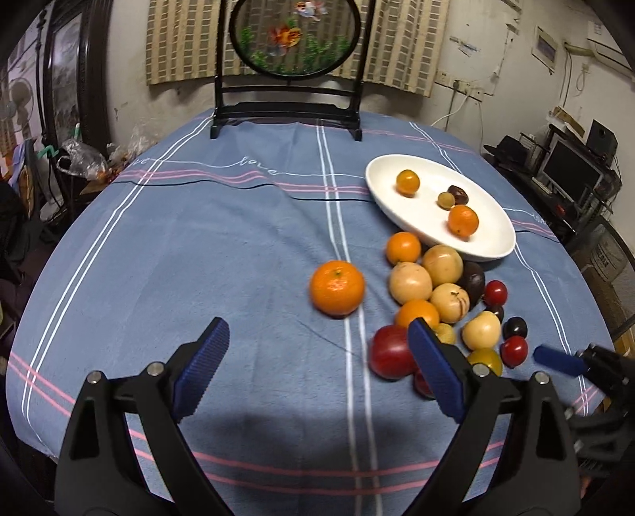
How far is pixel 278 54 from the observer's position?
420mm

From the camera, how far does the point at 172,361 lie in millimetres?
71

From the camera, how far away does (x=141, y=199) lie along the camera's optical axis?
11.06 inches

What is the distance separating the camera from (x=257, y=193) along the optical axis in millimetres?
302

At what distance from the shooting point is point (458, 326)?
20.3 centimetres

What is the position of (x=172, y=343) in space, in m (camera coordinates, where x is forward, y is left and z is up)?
(0.163, 0.118, -0.074)

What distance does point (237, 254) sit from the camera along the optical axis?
0.783ft

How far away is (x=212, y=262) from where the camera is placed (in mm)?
228

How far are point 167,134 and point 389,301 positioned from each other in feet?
4.814

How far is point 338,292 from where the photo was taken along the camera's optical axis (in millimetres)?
186

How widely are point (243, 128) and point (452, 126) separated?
1.207 m

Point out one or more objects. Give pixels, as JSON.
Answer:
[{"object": "white plate", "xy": [496, 250]}]

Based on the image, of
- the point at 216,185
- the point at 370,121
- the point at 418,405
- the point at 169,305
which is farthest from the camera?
the point at 370,121

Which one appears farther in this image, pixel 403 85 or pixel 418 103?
pixel 418 103

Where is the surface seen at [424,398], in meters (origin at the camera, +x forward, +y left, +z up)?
(0.153, -0.084, -0.115)

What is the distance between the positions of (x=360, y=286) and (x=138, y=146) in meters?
1.246

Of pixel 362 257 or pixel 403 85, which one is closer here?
pixel 362 257

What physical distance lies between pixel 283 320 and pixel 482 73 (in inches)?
62.32
